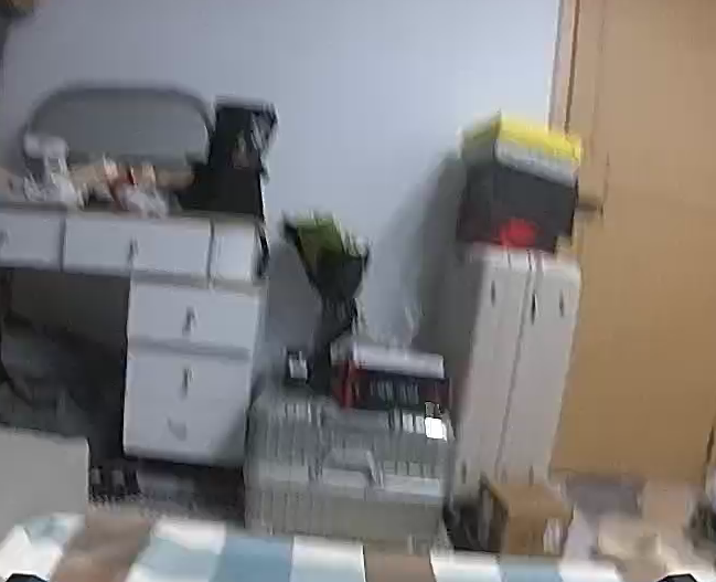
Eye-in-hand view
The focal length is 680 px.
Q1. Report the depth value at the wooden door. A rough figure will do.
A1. ~225 cm

